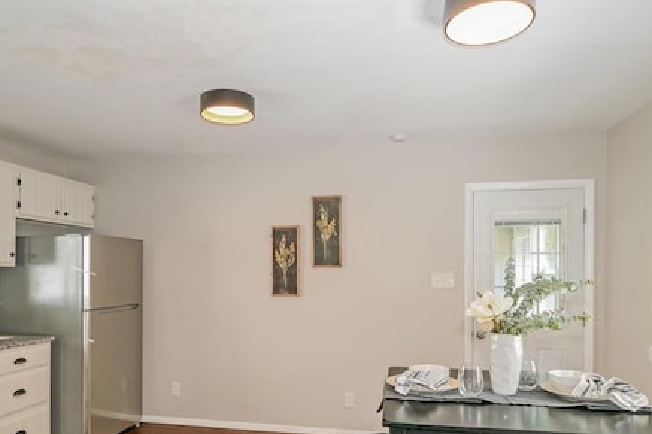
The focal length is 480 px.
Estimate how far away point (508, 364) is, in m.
2.002
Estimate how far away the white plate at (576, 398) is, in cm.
195.7
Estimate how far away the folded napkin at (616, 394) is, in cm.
190.0
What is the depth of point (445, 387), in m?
2.070
